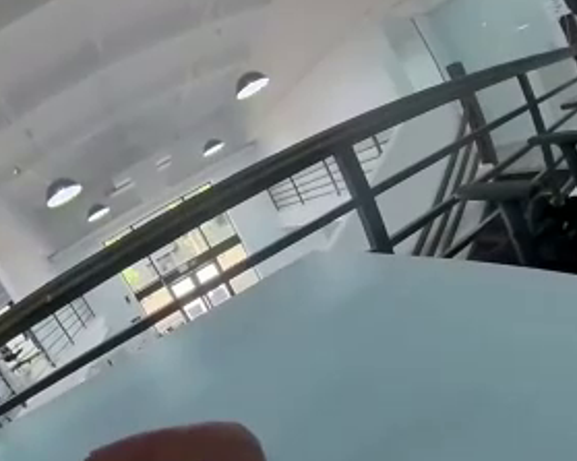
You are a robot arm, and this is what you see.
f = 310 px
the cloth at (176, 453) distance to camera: 14 cm.
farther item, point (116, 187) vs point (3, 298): Point (116, 187).
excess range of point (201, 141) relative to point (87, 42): 384 cm.
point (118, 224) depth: 659 cm.
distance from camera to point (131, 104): 490 cm.
